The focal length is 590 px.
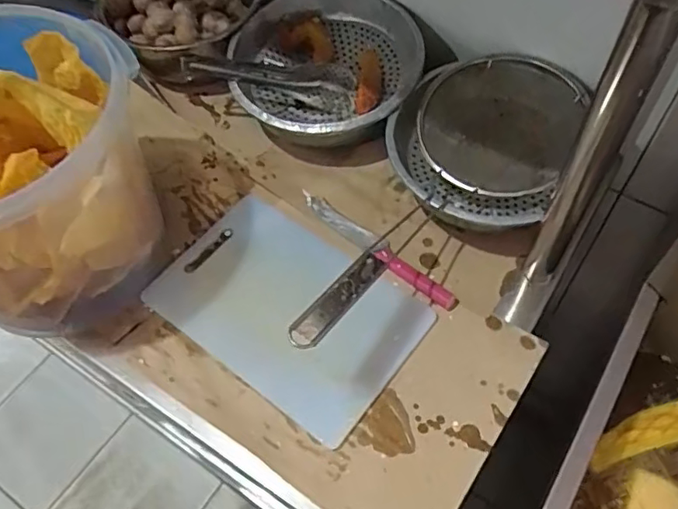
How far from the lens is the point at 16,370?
1.674 m

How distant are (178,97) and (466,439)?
647mm

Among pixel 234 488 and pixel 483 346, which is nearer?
pixel 483 346

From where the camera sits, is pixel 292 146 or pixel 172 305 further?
pixel 292 146

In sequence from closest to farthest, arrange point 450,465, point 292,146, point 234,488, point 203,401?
point 450,465, point 203,401, point 292,146, point 234,488

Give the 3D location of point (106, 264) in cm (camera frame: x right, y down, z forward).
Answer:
(-25.2, 1.0, 65.8)

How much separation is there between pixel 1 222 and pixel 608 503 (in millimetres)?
696

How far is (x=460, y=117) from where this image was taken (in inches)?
29.76

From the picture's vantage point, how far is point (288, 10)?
85.9 centimetres

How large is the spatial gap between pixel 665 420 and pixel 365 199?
0.478 meters

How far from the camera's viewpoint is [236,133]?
86.0cm

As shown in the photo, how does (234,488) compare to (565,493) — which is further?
(234,488)

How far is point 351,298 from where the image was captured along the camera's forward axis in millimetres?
559

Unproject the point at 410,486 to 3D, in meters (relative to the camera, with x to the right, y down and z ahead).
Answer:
(0.071, 0.228, 0.582)

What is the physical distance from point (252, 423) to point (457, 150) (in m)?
0.402

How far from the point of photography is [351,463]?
1.978ft

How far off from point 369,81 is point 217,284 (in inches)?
13.79

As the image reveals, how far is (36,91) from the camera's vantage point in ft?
1.812

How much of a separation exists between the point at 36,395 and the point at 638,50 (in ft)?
5.408

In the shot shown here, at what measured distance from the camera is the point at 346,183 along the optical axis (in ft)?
2.591

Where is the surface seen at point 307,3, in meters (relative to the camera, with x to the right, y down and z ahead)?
(-0.045, -0.364, 0.852)

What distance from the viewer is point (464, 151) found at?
2.398 feet

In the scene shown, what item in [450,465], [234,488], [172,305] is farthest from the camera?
[234,488]
